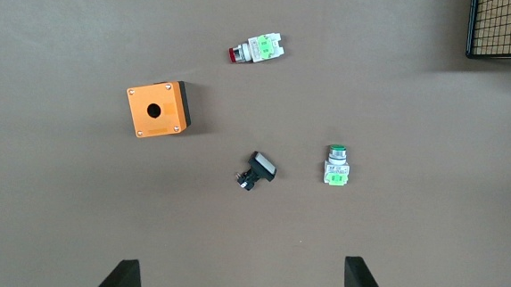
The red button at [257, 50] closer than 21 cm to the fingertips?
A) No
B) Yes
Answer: A)
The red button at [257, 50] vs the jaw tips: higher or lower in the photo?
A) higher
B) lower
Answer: A)
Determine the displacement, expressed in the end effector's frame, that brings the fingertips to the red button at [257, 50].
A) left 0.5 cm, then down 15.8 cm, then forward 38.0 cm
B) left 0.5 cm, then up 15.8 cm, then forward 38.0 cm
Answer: B)
